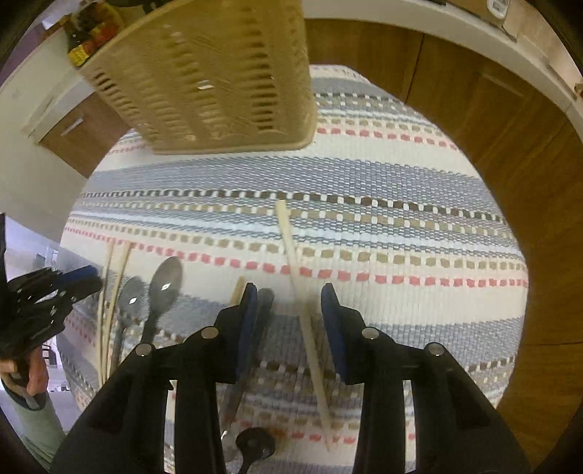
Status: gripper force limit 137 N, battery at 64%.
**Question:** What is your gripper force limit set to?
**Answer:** 137 N

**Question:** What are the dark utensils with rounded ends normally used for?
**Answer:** They look like spoons, which are normally used for eating or stirring.

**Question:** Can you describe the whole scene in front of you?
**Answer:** I'm looking down at a patterned, striped cloth on a wooden surface, with a tan ribbed container standing at the top. A thin, pale wooden stick lies near the middle of the cloth, and several dark utensils and more pale sticks are towards the lower left. Black gripper fingers reach in from the bottom, and part of a person's hand shows at the left edge.

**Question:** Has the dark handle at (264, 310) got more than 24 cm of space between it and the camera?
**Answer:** No.

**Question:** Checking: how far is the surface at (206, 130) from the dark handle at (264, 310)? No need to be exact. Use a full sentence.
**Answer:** The dark handle at (264, 310) lies at a distance from the surface at (206, 130) of about 15 cm.

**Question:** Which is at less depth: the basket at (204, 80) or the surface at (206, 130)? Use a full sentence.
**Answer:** Comparing the basket at (204, 80) and the surface at (206, 130), the smaller distance from the camera belongs to the basket at (204, 80).

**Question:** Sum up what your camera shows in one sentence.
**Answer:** Black gripper fingers are above a striped cloth scattered with thin wooden sticks and dark utensils, beside a tan ribbed container.

